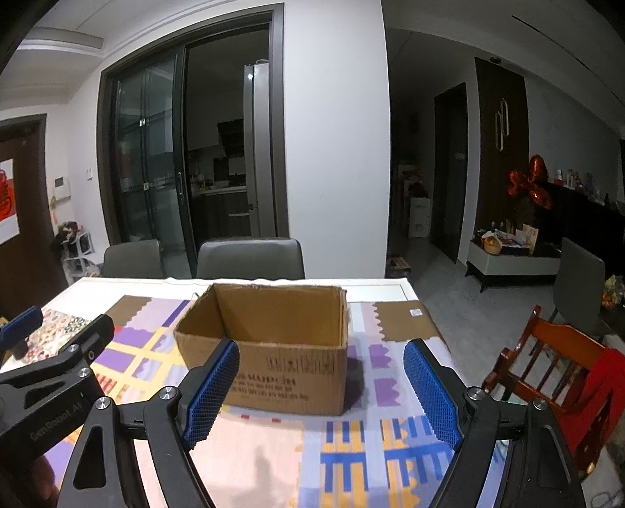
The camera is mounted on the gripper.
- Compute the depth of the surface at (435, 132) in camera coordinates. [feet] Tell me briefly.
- Looks like 9.2 feet.
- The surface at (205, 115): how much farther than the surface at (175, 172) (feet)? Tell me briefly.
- Just about 5.3 feet.
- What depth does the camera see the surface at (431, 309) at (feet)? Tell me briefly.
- Roughly 5.9 feet from the viewpoint.
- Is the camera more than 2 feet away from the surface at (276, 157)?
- yep
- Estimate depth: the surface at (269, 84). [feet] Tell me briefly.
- 4.1 feet.
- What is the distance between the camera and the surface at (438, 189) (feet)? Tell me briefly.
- Estimated at 9.9 feet.
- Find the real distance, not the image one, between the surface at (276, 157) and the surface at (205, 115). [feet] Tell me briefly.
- Looks like 8.9 feet.
